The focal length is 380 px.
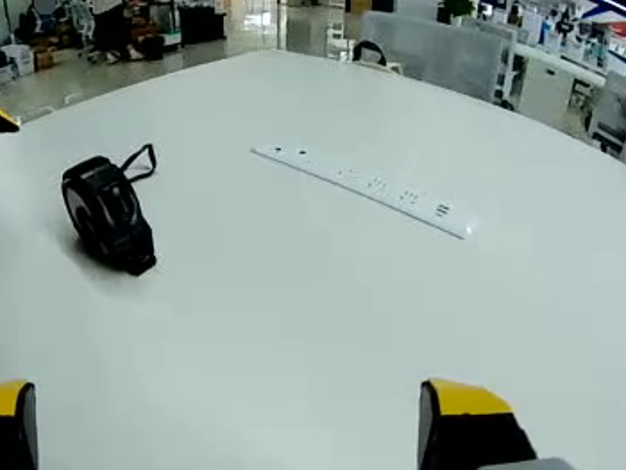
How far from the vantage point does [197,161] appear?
0.46m

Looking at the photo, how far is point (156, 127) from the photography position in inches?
21.23

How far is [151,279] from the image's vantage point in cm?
29.4

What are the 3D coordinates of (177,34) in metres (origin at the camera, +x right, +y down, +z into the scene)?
(-1.612, -2.544, 4.073)

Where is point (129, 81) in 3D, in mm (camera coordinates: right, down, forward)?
(-1678, -1457, 3038)

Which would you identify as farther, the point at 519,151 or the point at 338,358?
the point at 519,151

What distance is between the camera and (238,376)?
238 mm

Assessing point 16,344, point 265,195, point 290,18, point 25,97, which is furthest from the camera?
point 290,18

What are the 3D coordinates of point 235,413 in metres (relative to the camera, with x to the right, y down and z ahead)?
(-0.044, 0.114, 0.216)

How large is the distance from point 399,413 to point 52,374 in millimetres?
239

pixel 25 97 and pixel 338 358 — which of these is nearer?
pixel 338 358

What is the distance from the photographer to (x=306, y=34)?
4758 millimetres

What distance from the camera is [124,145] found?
48.5 cm

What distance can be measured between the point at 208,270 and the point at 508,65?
2946 millimetres

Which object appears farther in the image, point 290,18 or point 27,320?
point 290,18

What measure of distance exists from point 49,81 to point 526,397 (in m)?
4.56

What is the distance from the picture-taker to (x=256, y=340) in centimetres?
26.4

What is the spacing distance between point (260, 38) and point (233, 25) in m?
0.93

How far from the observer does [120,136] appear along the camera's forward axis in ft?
1.67

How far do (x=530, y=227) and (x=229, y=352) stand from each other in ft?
1.24

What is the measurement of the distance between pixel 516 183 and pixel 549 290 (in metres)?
0.22

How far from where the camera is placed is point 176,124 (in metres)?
0.55

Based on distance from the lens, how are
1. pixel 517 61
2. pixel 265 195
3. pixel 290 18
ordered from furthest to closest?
pixel 290 18 → pixel 517 61 → pixel 265 195
